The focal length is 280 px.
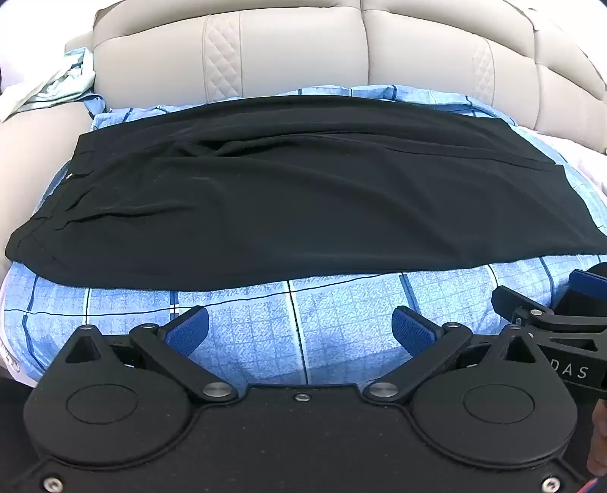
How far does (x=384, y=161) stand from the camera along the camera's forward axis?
1.091ft

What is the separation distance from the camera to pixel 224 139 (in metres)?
0.345

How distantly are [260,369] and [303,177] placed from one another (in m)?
0.203

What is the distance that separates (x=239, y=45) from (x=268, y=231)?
0.473 m

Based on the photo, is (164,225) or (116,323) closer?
(116,323)

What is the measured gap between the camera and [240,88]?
0.531 meters

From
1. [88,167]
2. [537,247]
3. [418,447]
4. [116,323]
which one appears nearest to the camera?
[418,447]

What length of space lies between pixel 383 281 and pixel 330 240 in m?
0.062

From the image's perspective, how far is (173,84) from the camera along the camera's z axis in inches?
19.80

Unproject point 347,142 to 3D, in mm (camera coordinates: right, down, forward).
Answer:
(56, -125, 344)

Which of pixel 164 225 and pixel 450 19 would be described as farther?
pixel 450 19

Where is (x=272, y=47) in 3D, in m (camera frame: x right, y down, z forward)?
(-0.066, -0.413, 0.500)

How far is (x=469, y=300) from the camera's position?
0.778ft

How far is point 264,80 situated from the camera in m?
0.530

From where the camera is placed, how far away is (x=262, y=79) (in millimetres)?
528

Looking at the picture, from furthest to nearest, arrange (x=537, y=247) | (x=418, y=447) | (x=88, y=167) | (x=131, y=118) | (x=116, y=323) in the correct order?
(x=131, y=118) → (x=88, y=167) → (x=537, y=247) → (x=116, y=323) → (x=418, y=447)

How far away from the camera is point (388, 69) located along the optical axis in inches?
22.17

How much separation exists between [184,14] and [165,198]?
51.2 cm

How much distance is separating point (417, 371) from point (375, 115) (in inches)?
17.13

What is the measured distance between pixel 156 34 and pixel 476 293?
2.505 feet

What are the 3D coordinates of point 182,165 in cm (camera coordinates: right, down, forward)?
(-15.0, -9.3, 32.1)

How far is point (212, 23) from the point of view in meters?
0.461

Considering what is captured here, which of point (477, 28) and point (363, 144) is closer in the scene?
point (363, 144)
